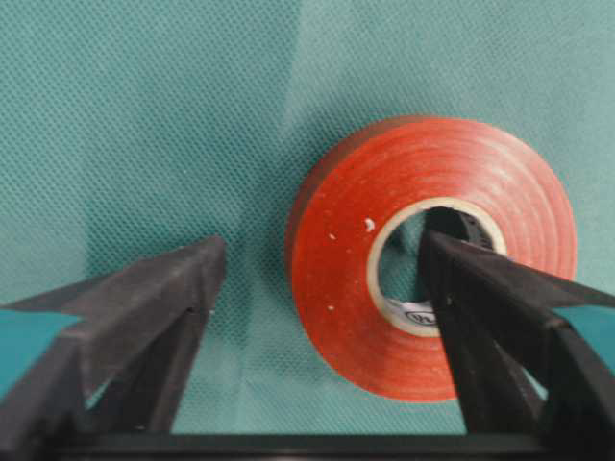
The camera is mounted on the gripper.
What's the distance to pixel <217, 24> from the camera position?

14.9 cm

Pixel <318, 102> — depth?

15.8 cm

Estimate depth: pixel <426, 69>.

16.0 cm

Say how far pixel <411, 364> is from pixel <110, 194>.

8.9 cm

